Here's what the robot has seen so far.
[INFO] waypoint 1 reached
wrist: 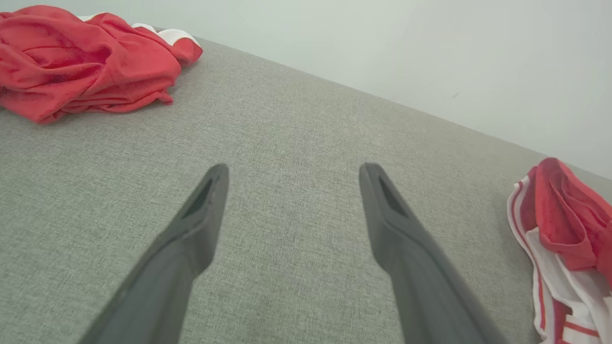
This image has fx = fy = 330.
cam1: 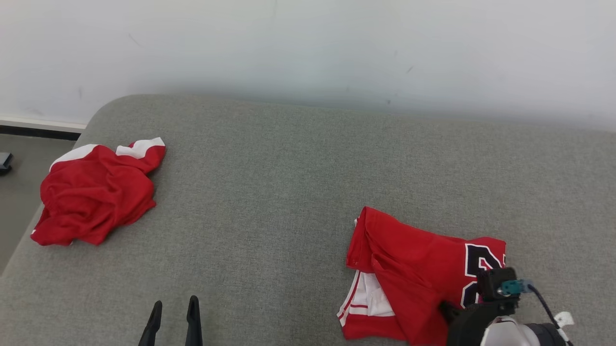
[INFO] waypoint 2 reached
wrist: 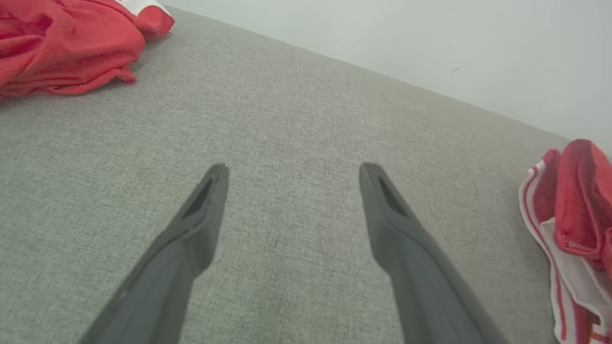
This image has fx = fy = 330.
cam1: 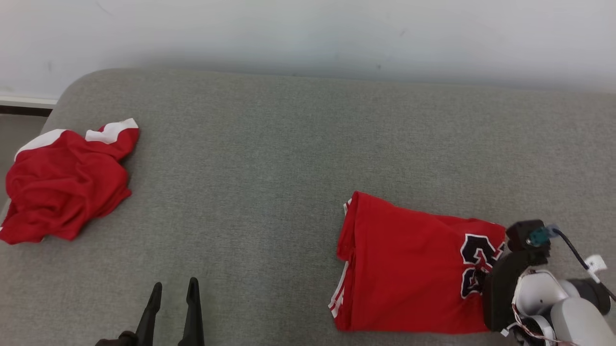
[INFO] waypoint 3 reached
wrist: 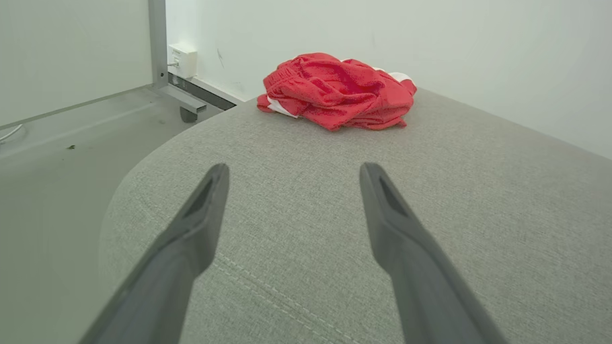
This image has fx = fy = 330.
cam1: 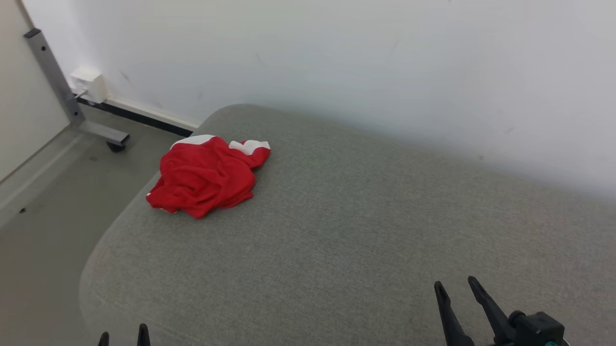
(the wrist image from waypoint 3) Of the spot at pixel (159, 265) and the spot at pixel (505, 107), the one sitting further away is the spot at pixel (505, 107).
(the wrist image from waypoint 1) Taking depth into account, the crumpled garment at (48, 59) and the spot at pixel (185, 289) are 256 mm apart.
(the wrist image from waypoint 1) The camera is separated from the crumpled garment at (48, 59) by 231 mm.
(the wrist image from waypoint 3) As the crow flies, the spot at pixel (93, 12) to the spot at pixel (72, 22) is 53 mm.
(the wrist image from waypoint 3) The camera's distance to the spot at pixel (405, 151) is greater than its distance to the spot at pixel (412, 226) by 269 mm.
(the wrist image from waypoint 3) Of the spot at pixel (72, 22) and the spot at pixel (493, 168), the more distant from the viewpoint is the spot at pixel (72, 22).
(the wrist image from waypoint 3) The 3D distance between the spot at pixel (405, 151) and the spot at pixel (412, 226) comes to 283 mm.
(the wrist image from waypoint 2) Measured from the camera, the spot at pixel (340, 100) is 317 mm away.
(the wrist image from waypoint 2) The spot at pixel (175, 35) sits 335 mm from the camera.
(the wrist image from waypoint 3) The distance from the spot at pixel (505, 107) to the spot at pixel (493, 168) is 409 mm.
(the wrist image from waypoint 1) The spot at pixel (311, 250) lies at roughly 217 mm from the camera.
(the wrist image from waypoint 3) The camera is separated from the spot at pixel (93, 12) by 710 mm.
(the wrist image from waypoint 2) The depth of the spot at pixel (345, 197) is 221 mm.
